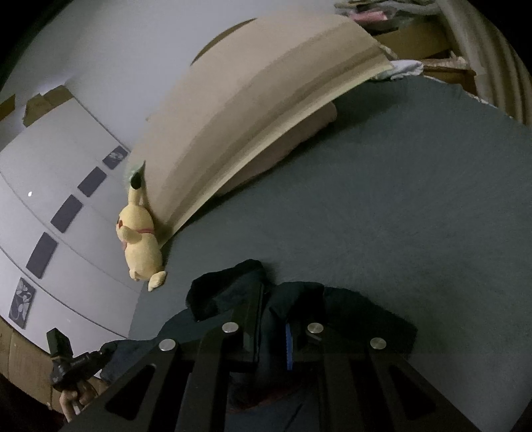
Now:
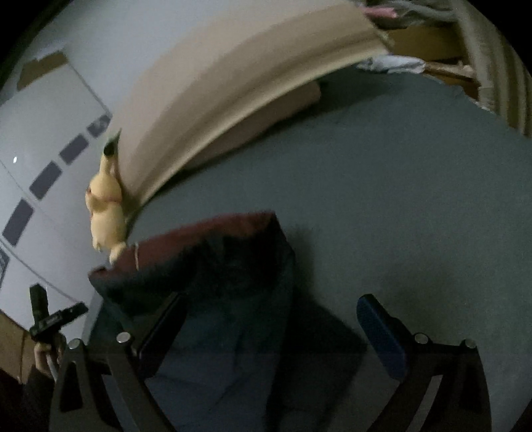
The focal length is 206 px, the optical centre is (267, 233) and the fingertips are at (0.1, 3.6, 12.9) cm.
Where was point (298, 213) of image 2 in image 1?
[332, 231]
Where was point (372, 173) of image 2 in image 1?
[395, 186]
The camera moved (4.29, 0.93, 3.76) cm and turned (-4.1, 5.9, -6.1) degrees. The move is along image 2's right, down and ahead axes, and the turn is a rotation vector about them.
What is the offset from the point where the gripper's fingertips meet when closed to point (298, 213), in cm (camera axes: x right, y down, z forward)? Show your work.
Match in image 1: (332, 231)
Lens distortion: too large to triangulate
Depth by eye ≈ 27.4 cm
Right of the camera = (x − centre x) × depth / focal length = (298 − 267) × 27.4 / 206 = 4.1 cm
Down from the camera = (y − centre y) × depth / focal length = (213 − 233) × 27.4 / 206 = -2.7 cm
From the fingertips = (right, down, depth) − fingertips = (4.1, -2.7, 27.4) − (0.1, 3.6, 12.9) = (4.0, -6.3, 14.5) cm
Would closing now pinch that exact spot? no
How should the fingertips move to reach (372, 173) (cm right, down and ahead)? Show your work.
Match in image 1: (395, 186)
Lens distortion: too large to triangulate
Depth by eye ≈ 25.2 cm
Right of the camera ≈ 14.6 cm
Down from the camera ≈ -8.3 cm
From the fingertips = (right, down, depth) − fingertips = (14.6, -8.3, 25.2) − (0.1, 3.6, 12.9) = (14.5, -11.9, 12.3) cm
Would closing now pinch that exact spot? no
